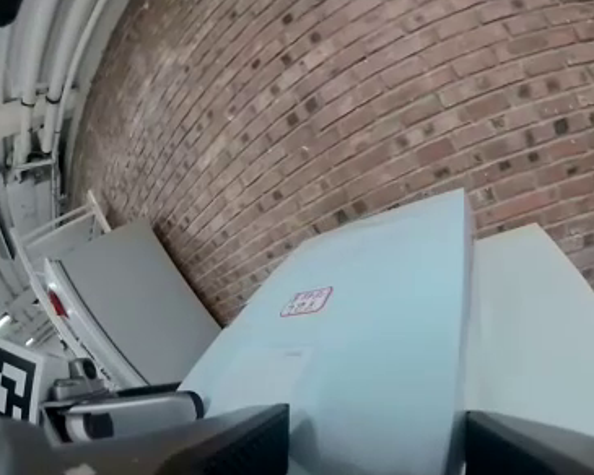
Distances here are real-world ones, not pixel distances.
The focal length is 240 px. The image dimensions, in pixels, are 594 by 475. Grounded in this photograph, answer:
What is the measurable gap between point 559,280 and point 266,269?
3.345 feet

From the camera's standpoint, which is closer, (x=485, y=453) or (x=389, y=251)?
(x=485, y=453)

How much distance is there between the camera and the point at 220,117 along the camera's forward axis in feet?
3.113

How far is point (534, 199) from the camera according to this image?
1.572 feet

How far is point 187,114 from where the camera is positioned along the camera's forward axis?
3.376 feet

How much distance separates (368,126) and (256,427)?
760mm

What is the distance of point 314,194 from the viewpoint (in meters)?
0.850

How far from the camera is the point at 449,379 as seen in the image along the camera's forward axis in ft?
0.209

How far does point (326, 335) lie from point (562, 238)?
81.0cm

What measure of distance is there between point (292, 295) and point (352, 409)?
0.311 feet

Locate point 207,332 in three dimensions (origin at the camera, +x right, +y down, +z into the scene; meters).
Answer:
(-0.509, 0.492, 1.305)

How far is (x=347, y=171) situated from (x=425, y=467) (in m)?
0.779

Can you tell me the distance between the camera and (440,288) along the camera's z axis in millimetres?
99

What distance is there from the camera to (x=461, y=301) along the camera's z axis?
0.087 m

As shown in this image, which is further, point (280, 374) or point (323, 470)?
point (280, 374)

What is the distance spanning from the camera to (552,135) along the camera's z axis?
41.2 centimetres

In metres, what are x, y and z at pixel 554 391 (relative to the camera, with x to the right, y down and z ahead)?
(0.279, 0.163, 0.137)

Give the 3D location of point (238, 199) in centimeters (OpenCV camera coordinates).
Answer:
(-23.5, -15.4, 103.7)

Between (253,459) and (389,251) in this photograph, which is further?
(389,251)

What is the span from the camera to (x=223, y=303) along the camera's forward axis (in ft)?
4.508

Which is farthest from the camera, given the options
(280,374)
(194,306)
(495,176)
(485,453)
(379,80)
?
(194,306)

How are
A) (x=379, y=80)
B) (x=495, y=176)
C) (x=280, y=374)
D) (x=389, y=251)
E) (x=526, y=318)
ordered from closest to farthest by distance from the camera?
(x=280, y=374)
(x=389, y=251)
(x=526, y=318)
(x=495, y=176)
(x=379, y=80)
